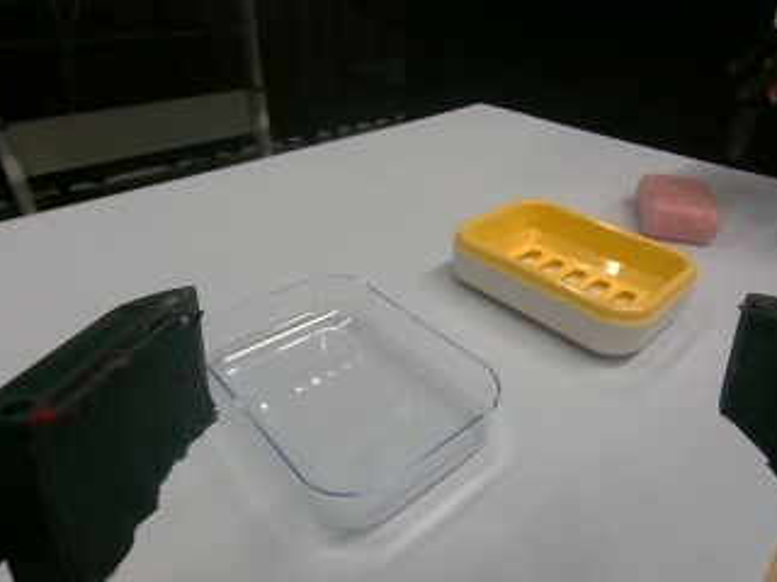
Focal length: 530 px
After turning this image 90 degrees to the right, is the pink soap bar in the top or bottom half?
bottom

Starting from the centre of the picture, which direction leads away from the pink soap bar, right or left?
left

